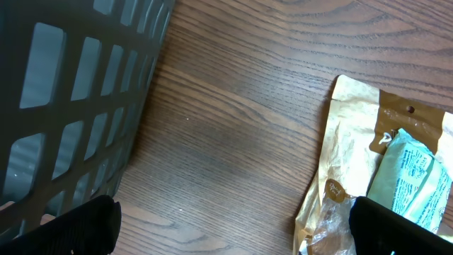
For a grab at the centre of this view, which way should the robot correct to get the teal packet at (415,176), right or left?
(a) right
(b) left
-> (a)
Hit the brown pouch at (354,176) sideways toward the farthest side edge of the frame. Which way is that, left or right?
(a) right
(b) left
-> (b)
